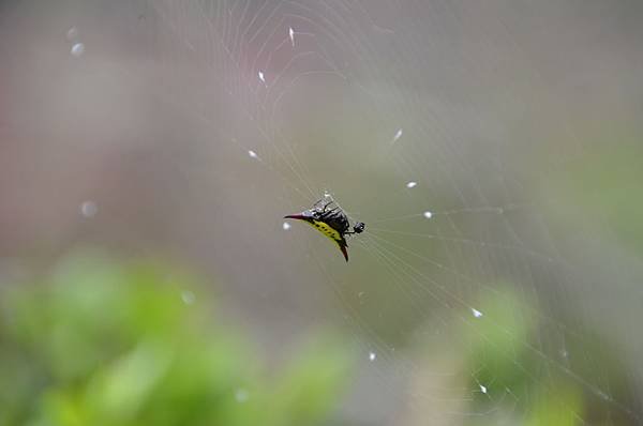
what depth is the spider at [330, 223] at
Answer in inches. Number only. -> 9.0
